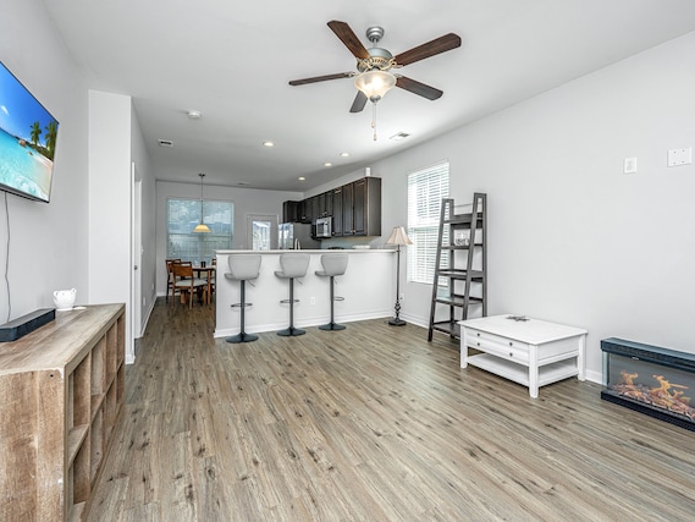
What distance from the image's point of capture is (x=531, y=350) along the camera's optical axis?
2718 mm

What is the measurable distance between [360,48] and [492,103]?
2.05 m

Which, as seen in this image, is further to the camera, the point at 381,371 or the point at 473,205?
the point at 473,205

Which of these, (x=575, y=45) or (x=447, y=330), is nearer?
(x=575, y=45)

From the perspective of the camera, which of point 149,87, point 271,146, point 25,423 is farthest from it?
point 271,146

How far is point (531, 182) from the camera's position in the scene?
345cm

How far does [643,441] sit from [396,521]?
1.67 meters

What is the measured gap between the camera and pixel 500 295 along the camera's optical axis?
379 centimetres

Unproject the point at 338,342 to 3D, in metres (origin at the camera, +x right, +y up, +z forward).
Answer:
(-0.11, -0.98, 4.04)

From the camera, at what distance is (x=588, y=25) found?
2294 millimetres

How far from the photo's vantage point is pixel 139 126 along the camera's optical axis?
13.1 ft

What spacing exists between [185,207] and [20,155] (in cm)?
687

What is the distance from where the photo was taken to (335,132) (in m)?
4.34

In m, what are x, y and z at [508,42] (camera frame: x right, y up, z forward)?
(1.14, 1.56, 2.46)

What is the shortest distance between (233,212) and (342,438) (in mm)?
7327

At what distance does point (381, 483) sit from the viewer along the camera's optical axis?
1.67 metres

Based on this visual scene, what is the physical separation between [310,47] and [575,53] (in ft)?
6.55

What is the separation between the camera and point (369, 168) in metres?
6.06

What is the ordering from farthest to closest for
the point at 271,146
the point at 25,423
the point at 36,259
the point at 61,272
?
the point at 271,146
the point at 61,272
the point at 36,259
the point at 25,423

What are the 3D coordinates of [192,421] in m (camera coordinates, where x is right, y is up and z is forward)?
(-1.03, -1.05, 2.20)

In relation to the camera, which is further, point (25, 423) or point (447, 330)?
point (447, 330)

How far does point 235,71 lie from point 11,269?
213 centimetres

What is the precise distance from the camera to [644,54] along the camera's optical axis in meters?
2.64
